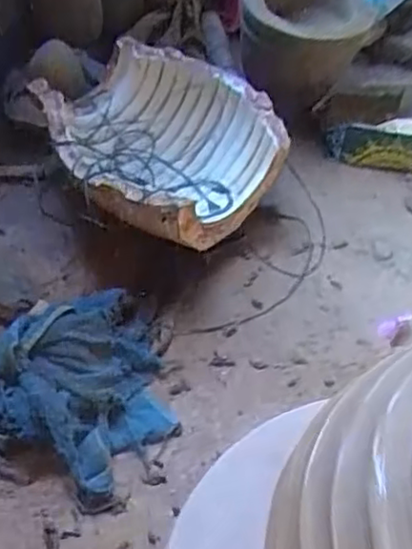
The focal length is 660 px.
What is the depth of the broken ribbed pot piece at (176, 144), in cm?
103.8
